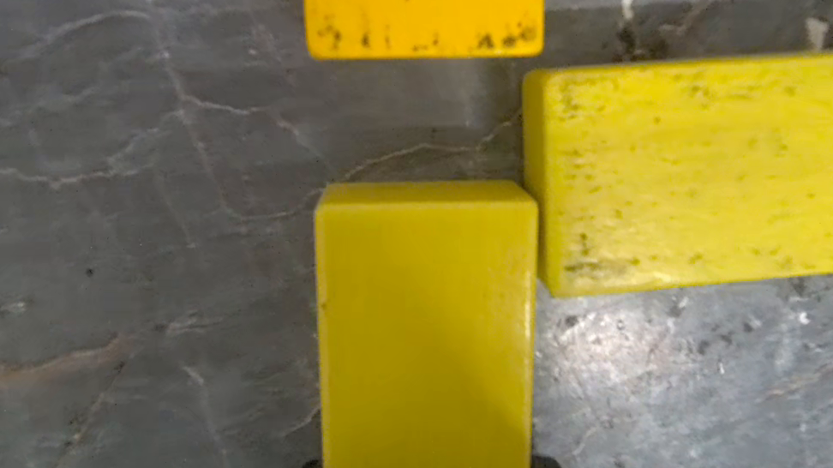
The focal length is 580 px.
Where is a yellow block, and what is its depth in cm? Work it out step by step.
Position in the image: (425, 331)
Opposite edges: (323, 449), (530, 449)
Span in the image = 530 − 323 = 207 px
Physical span ≈ 2.8 cm
Depth = focal length × physical span ÷ span in the image = 580 × 2.8 ÷ 207 = 7.8 cm
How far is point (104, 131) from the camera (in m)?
0.084
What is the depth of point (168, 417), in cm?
9.3
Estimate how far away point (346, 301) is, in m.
0.075
